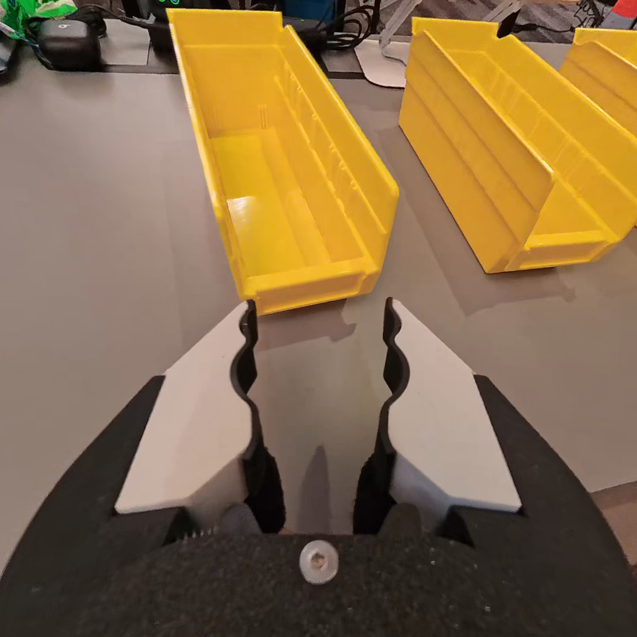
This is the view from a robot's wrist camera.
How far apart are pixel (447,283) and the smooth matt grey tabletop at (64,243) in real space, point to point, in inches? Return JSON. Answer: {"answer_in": 13.1}
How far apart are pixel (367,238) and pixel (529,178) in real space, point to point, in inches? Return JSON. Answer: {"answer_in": 5.0}
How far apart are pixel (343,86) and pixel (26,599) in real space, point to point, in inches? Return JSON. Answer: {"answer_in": 23.2}
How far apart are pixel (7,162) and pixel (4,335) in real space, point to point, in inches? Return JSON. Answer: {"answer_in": 8.2}
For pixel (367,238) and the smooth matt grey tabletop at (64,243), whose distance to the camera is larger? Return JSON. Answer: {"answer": "smooth matt grey tabletop at (64,243)"}
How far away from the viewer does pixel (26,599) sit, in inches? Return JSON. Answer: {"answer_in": 1.9}
